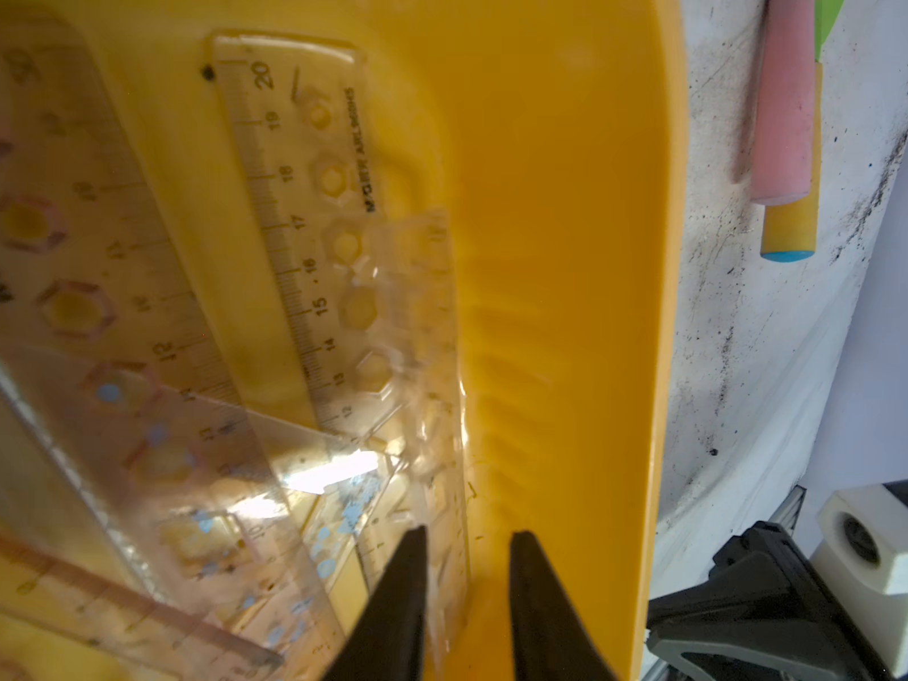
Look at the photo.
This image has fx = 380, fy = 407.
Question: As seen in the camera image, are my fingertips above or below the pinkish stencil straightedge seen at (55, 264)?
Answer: The fingertips appear below the pinkish stencil straightedge seen at (55, 264) in the camera image.

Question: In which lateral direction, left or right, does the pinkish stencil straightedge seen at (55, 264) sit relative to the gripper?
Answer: It's left for the pinkish stencil straightedge seen at (55, 264).

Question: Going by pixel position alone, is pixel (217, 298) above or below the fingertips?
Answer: In the photo, pixel (217, 298) is above the fingertips.

